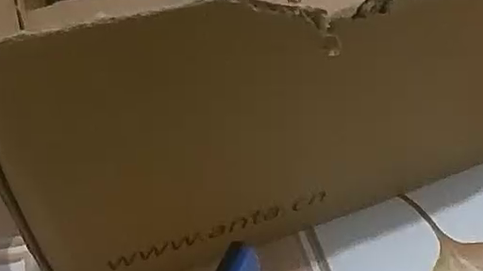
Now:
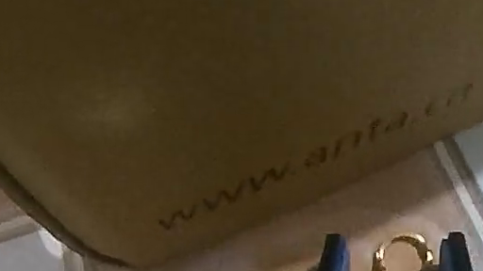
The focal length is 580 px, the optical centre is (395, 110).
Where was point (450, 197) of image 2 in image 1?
[306, 270]
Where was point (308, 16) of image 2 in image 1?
[220, 149]
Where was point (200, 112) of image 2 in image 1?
[150, 197]
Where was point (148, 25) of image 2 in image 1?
[132, 148]
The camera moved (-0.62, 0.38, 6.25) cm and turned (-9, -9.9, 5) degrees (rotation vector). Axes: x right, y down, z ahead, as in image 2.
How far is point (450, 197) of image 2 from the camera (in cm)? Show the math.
Match in image 1: (306, 270)
Lens distortion: too large to triangulate
Depth by eye ~ 14.2 cm
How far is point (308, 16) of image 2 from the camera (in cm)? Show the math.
Match in image 1: (220, 149)
Lens distortion: too large to triangulate
Depth by eye ~ 8.4 cm
